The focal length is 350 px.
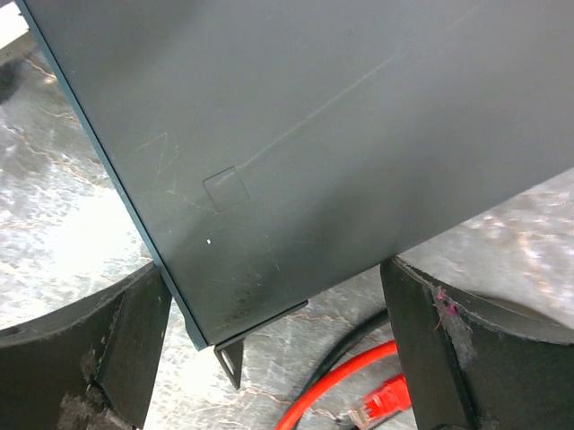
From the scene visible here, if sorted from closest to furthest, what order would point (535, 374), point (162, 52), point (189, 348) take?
point (535, 374)
point (162, 52)
point (189, 348)

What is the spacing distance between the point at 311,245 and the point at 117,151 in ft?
0.258

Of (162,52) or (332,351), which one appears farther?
(332,351)

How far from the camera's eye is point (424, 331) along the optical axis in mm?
105

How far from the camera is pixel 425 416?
10.5cm

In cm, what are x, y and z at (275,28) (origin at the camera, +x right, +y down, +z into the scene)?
(-0.3, -6.8, 12.6)

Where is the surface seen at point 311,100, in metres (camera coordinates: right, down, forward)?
(0.010, -0.042, 0.129)

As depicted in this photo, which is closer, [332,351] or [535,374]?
[535,374]

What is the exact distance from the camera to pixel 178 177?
0.127m

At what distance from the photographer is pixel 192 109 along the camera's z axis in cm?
12.6

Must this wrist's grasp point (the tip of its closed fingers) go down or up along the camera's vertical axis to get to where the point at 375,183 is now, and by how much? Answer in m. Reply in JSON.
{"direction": "up", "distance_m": 0.033}

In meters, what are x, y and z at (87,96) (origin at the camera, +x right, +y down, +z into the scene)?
(-0.070, -0.042, 0.123)

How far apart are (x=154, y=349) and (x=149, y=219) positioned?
0.046 m

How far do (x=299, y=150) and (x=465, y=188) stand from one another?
6.7cm

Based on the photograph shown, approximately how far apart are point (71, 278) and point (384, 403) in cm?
16.3

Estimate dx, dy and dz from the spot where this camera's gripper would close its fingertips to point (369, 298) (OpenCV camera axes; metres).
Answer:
(0.046, 0.023, 0.034)

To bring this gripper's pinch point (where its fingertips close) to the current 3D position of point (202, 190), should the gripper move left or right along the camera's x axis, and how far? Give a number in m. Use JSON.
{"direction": "left", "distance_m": 0.028}

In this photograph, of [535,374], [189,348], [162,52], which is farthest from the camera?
[189,348]

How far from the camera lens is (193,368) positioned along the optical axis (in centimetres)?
17.8

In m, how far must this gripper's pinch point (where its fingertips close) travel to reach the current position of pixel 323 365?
0.068

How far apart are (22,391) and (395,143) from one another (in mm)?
127

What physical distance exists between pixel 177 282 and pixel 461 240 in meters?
0.144

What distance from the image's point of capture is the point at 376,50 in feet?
0.424

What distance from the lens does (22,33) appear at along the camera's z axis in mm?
153

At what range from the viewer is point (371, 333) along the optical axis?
183mm

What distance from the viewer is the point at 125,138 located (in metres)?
0.125

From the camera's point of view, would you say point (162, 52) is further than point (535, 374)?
Yes
